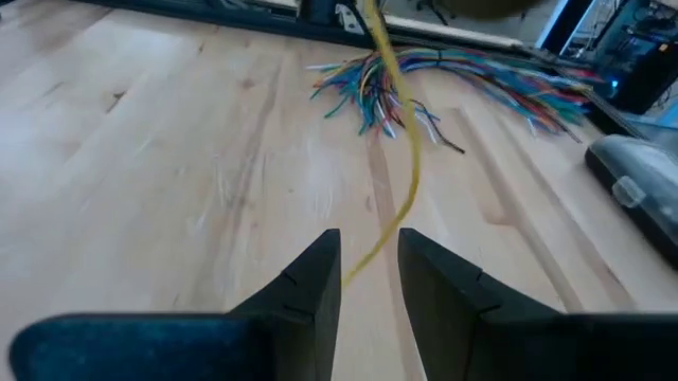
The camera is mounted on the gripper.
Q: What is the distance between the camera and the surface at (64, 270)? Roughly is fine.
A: The surface at (64, 270) sits about 7 in away.
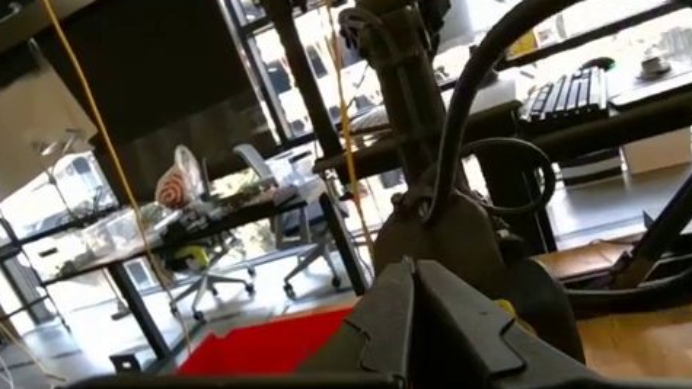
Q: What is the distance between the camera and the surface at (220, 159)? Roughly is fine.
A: The surface at (220, 159) sits about 142 in away.
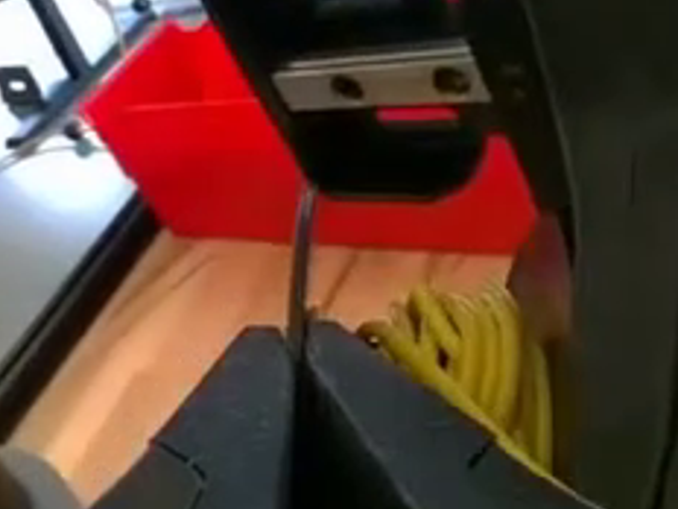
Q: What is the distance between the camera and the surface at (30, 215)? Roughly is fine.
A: The surface at (30, 215) sits about 98 in away.
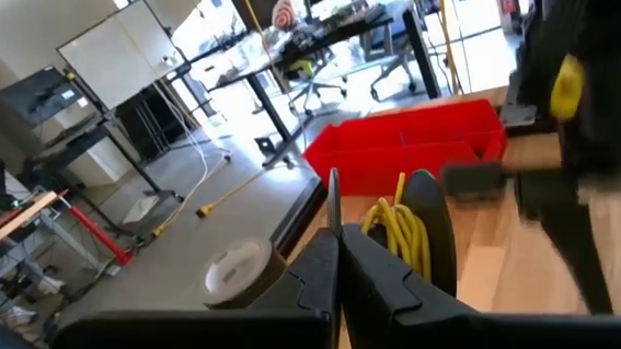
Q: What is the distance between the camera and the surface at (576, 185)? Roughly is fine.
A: The surface at (576, 185) sits about 8 in away.
